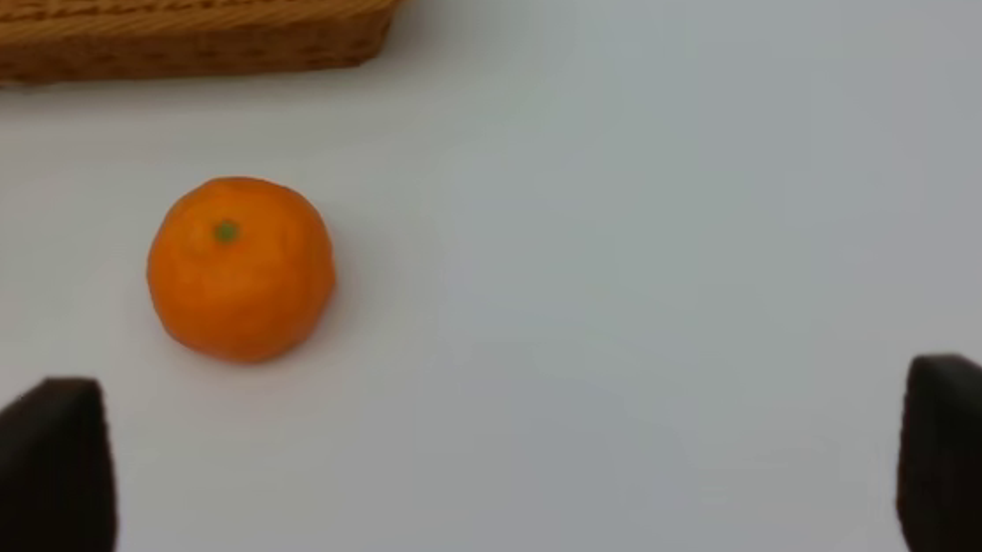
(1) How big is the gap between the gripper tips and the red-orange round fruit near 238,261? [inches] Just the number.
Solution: 12
